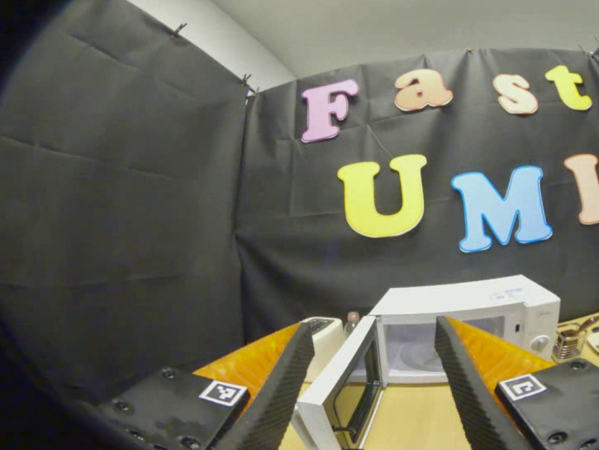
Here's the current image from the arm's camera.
(1) Distance of the surface at (272,208) relative to the surface at (528,214)? Give it in centimetres. Digits only.
Solution: 103.4
(2) What depth does the camera see the surface at (449,175) at? Give it in centimetres. Digits only.
Solution: 83.0
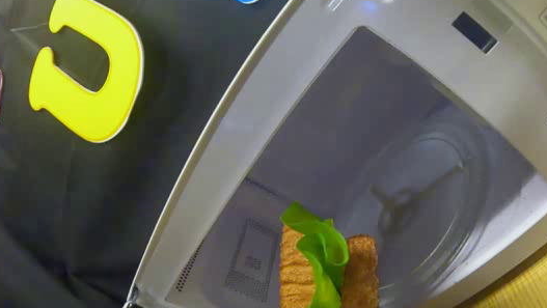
(3) Distance of the surface at (262,12) relative to the surface at (195,215)? Give it in centimetres. Digits only.
Solution: 39.6
(4) What depth does the camera see the surface at (57,173) at? Give it in centimetres. Digits only.
Solution: 67.6
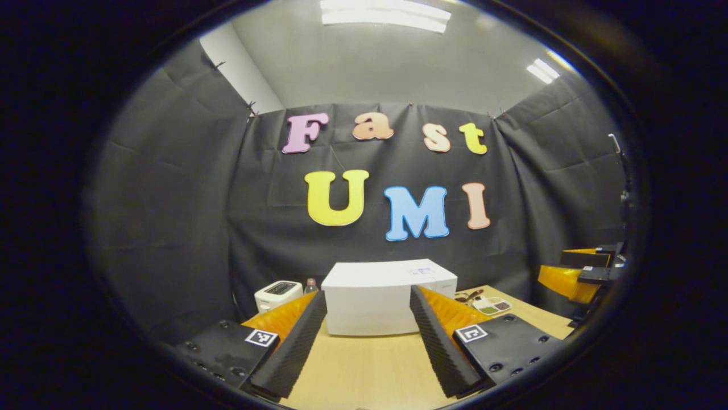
(5) Distance of the surface at (323,340) relative to the surface at (227,254)? Give it in centimetres. Digits only.
Solution: 76.5
(6) What depth does the camera see the surface at (489,281) at? Give it in centimetres. Digits only.
Solution: 84.0
